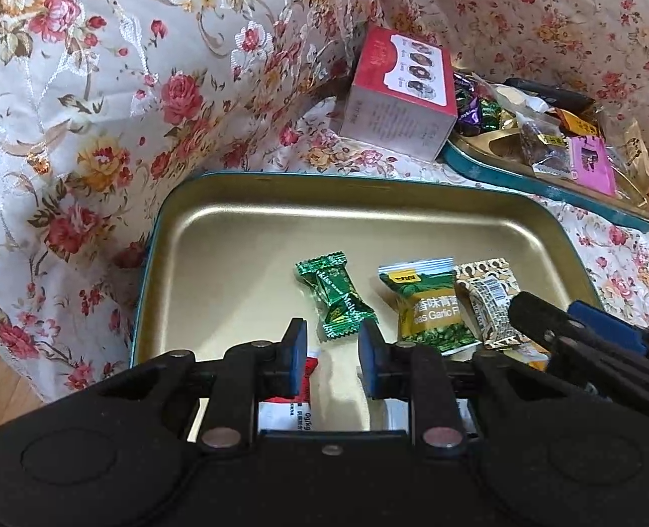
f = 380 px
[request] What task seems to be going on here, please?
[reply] Picking up or sorting small wrapped snacks
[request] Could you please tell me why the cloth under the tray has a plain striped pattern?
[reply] The cloth is actually printed with flowers rather than stripes.
[request] What is the true 3D distance from the gold tin tray at (229, 234) to the point at (373, 12) (centimetres)?
[reply] 30.3 centimeters or so.
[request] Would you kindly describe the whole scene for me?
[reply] A black gripper with blue-tipped fingers reaches over a gold-coloured metal tray holding several small wrapped packets. The tray rests on a floral cloth. Behind it are a red-and-white box and another container filled with assorted packets.
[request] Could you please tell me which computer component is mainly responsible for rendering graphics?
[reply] The graphics processing unit (GPU)
